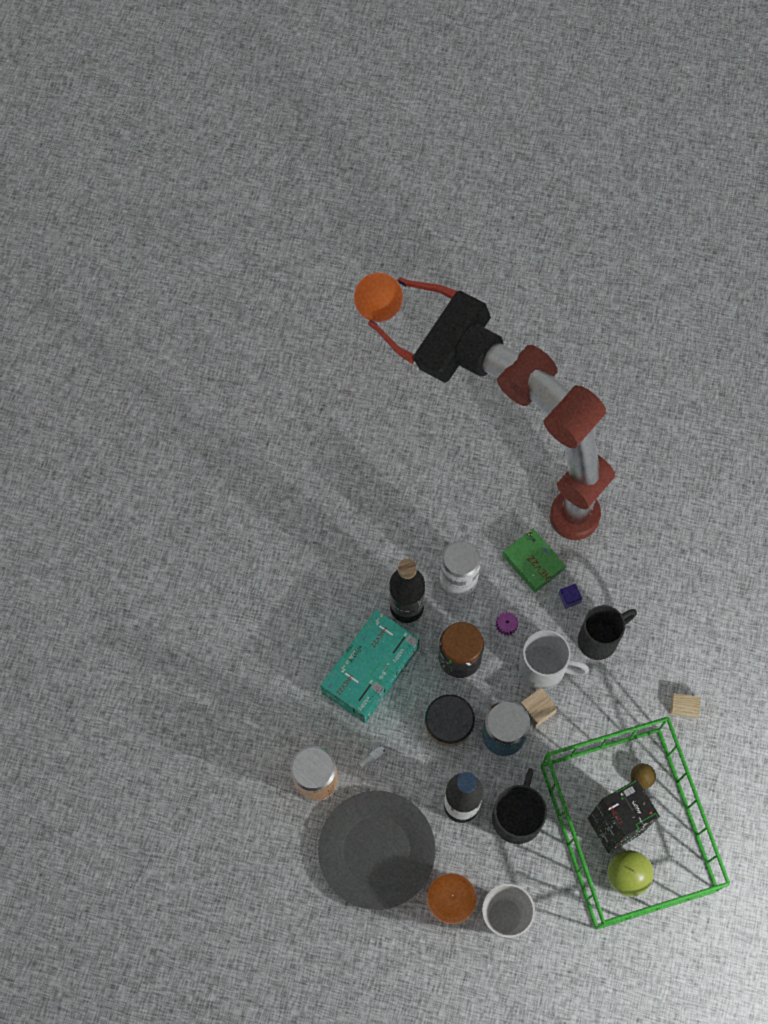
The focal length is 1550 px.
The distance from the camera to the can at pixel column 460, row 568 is 262cm.
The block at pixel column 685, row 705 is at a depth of 263cm.
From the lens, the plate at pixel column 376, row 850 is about 258cm away.
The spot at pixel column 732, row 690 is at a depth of 267cm.
